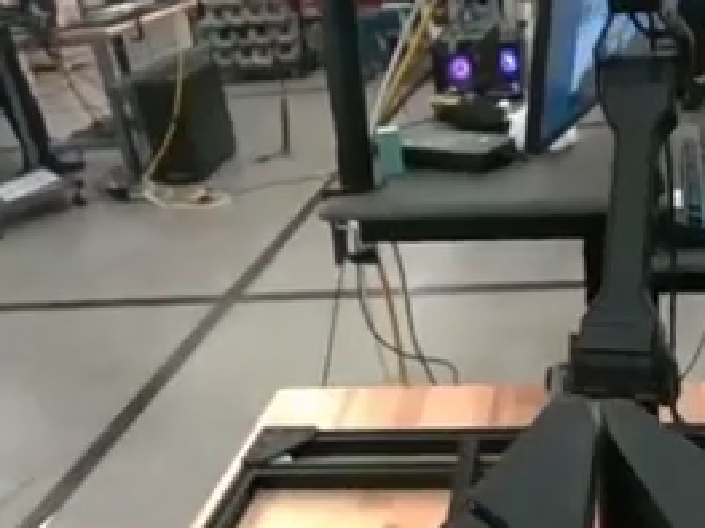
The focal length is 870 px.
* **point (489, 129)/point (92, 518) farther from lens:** point (92, 518)
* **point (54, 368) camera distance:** 10.8 feet
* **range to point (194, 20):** 18.1 feet
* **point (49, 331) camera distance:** 11.8 feet
